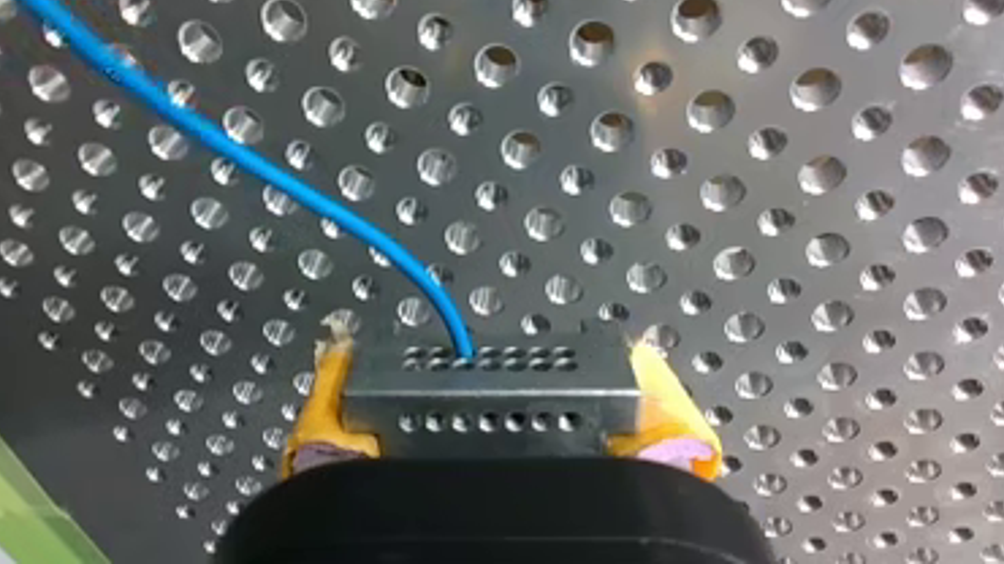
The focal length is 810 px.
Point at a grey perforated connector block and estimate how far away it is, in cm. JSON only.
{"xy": [530, 399], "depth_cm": 11.3}
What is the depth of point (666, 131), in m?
0.173
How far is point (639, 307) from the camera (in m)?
0.202
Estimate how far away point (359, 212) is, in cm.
19.6
